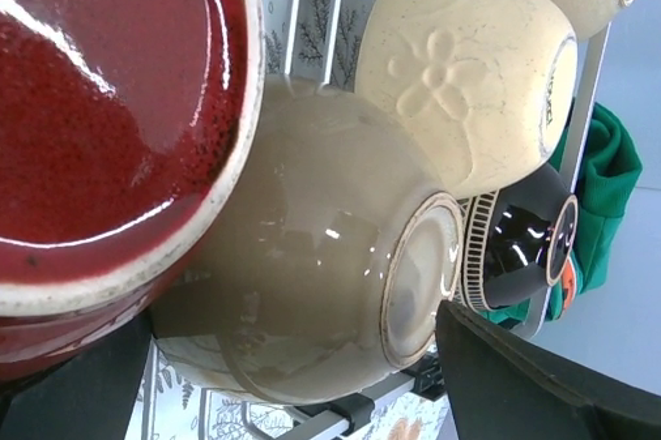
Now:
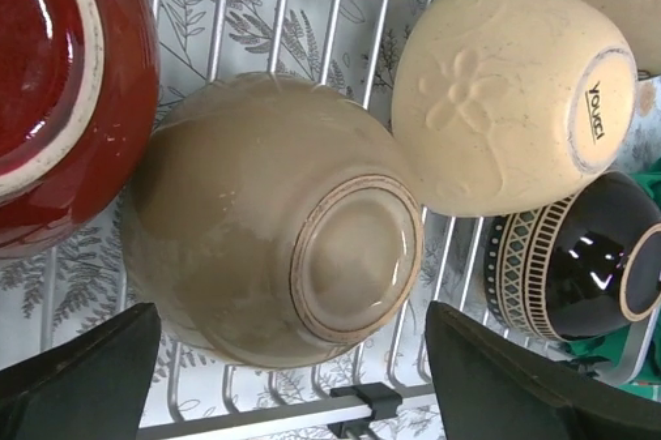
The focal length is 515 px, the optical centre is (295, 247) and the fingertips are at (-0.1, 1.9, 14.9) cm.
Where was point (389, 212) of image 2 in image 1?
[440, 225]
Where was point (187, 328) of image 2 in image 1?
[213, 370]
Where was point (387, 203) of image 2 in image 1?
[440, 217]
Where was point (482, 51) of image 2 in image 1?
[457, 33]
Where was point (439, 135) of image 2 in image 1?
[411, 121]
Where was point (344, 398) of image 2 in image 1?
[321, 417]
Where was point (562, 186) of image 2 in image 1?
[524, 171]
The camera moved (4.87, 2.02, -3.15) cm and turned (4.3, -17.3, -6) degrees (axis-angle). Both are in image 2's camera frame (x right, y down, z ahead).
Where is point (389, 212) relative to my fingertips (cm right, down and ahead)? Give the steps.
Match in image 1: (440, 225)
Lens distortion: small
Corrected for the turn = (440, 225) rotated by (-4.3, 17.3, 6) degrees = (629, 290)
Disparity in x = 629 - 389 = 240 px
Pixels from centre = 629 - 295 = 334 px
Depth = (focal length * move right - pixels from centre * move ahead) / disparity = (515 * 4.87 - 334 * (-3.15)) / 240 = (2508.05 - (-1052.1)) / 240 = 3560.15 / 240 = 14.8 cm
Right of the camera = (x - centre x) * depth / focal length = (389 - 295) * 14.8 / 515 = 2.7 cm
Down from the camera = (y - centre y) * depth / focal length = (212 - 247) * 14.8 / 515 = -1.0 cm
From the fingertips = (right, down, depth) - fingertips = (2.7, -1.0, 14.8) - (-0.1, 1.9, 14.9) = (2.8, -2.9, -0.1) cm
If I closed now, would that point be between the fingertips? no
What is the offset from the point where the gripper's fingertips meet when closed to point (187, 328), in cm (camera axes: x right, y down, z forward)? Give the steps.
Match in image 1: (213, 370)
Lens distortion: small
Corrected for the turn = (213, 370) rotated by (-4.3, 17.3, 6) degrees = (355, 410)
Disparity in x = 355 - 187 = 168 px
Pixels from centre = 355 - 295 = 60 px
Depth = (focal length * move right - pixels from centre * move ahead) / disparity = (515 * 4.87 - 60 * (-3.15)) / 168 = (2508.05 - (-189)) / 168 = 2697.05 / 168 = 16.1 cm
Right of the camera = (x - centre x) * depth / focal length = (187 - 295) * 16.1 / 515 = -3.4 cm
Down from the camera = (y - centre y) * depth / focal length = (328 - 247) * 16.1 / 515 = 2.5 cm
From the fingertips = (right, down, depth) - fingertips = (-3.4, 2.5, 16.1) - (-0.1, 1.9, 14.9) = (-3.3, 0.6, 1.2) cm
If I closed now, would that point be between the fingertips? maybe
